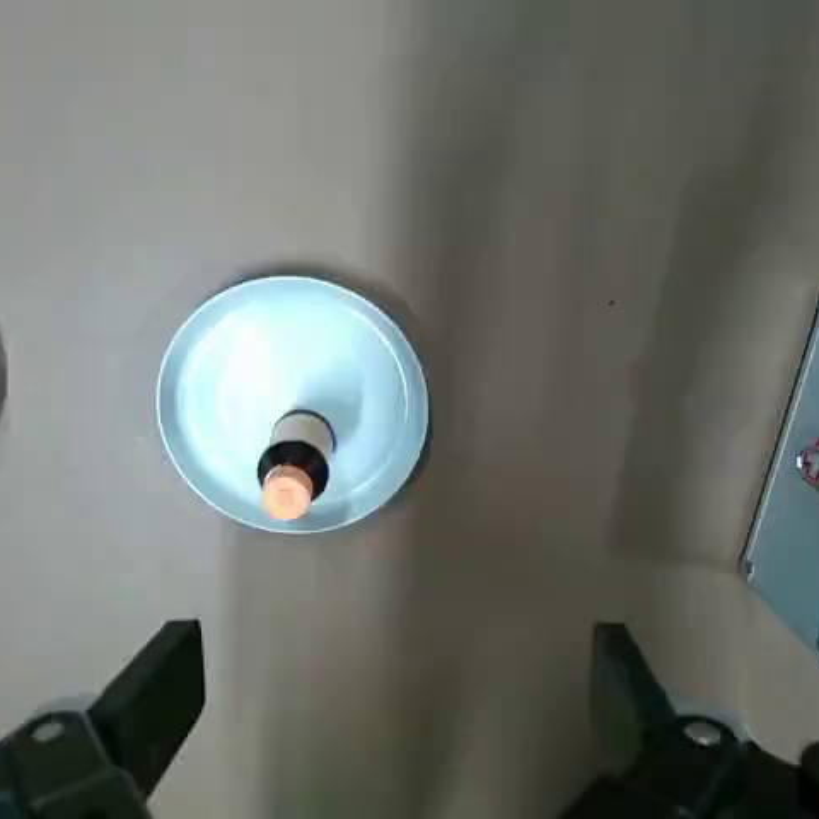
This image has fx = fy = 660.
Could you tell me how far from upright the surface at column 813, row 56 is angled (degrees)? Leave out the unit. 90
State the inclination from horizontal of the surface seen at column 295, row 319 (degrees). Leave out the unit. 5
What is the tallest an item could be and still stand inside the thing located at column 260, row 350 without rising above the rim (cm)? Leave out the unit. 1.3
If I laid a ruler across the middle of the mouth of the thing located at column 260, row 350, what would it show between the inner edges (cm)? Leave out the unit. 17.1
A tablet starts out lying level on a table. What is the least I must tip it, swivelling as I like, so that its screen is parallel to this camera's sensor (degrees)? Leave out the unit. 17
